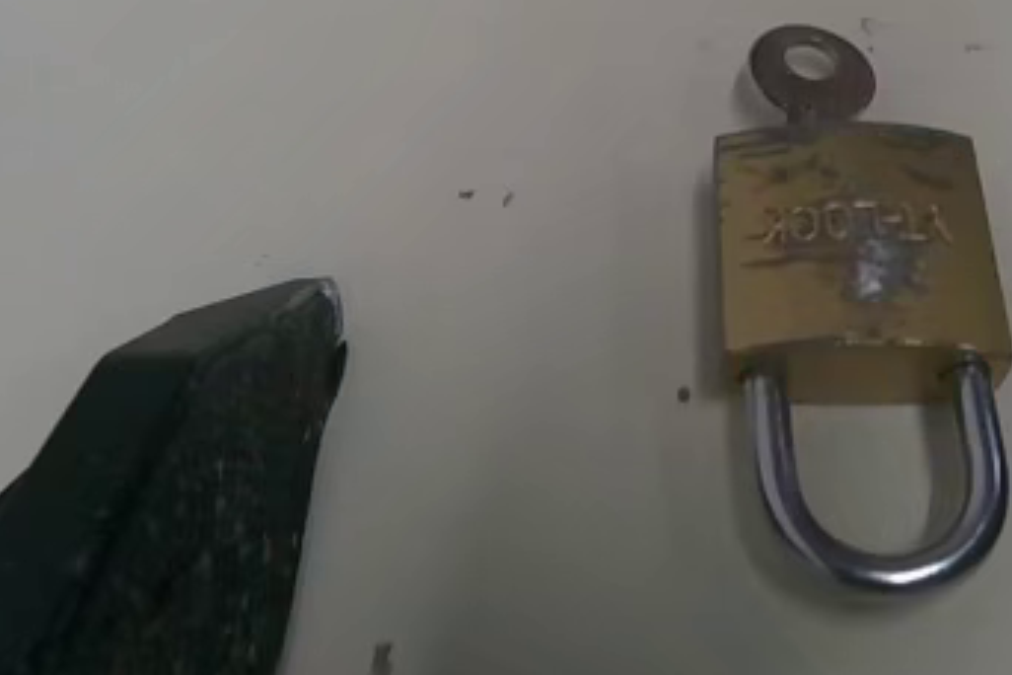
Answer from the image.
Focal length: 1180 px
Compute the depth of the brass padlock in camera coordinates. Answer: It's roughly 9.4 cm from the lens.
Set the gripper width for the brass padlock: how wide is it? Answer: Around 2.3 cm, I'd say.
